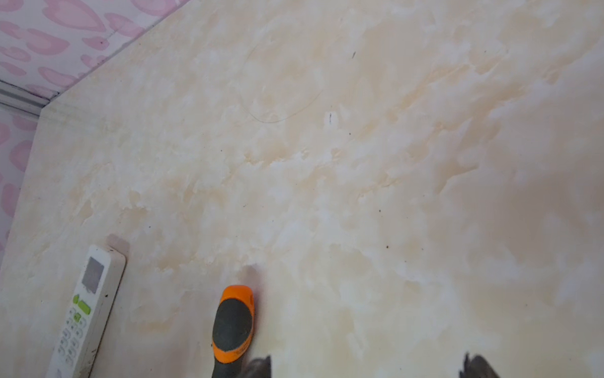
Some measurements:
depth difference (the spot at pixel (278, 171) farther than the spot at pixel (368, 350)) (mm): 82
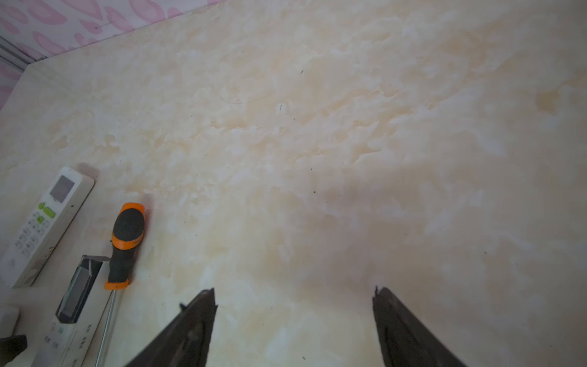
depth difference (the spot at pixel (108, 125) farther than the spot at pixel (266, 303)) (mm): 143
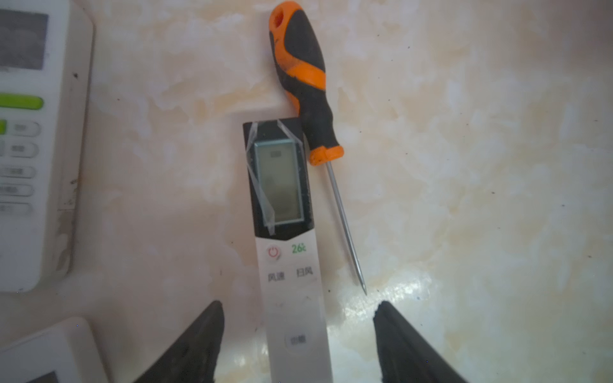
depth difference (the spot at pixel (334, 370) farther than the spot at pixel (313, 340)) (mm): 21
